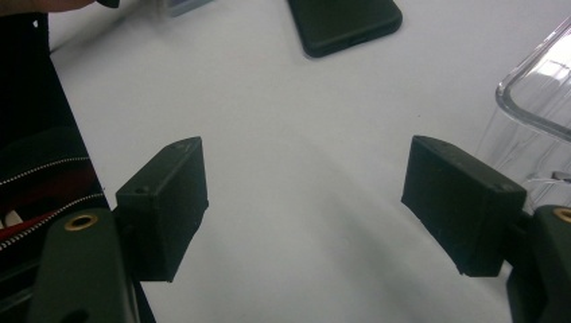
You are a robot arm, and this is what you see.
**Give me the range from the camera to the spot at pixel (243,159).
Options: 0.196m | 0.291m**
0.196m

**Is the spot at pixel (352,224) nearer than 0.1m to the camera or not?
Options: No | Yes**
No

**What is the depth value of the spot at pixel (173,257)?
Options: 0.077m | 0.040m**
0.077m

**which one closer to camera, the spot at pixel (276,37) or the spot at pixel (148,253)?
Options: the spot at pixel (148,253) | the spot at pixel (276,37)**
the spot at pixel (148,253)

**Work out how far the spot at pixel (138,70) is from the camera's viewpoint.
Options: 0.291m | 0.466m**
0.291m

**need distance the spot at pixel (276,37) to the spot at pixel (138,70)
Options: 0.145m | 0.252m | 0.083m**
0.145m

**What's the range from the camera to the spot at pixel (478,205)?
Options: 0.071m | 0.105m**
0.071m

